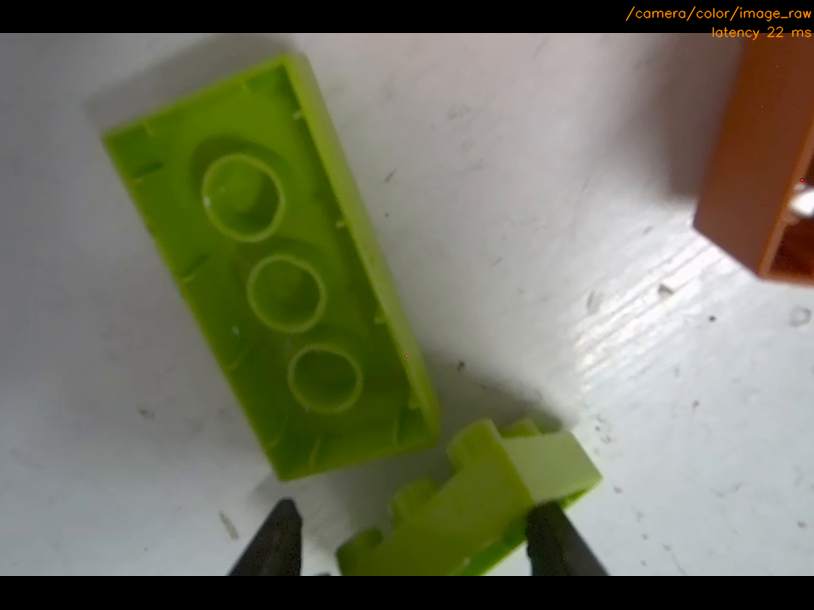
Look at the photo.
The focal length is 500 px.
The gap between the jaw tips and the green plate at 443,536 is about 2.0 centimeters.
